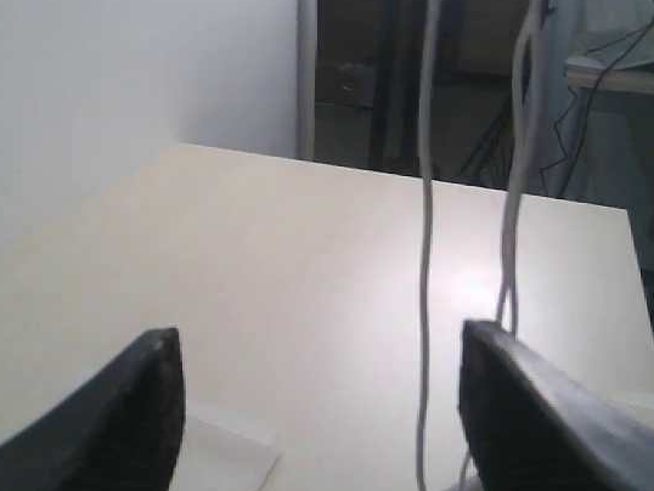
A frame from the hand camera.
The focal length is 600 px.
Query: What's the spatial distance between the point at <11, 298> and the point at <210, 61> in mm?
Result: 543
Query: Identify whichever of the point at <210, 61> and the point at <650, 461> lies farther from the camera.
Result: point at <210, 61>
Query: Verify: the point at <146, 237> has smaller depth from the camera than the point at <272, 37>. (Y/N)
Result: Y.
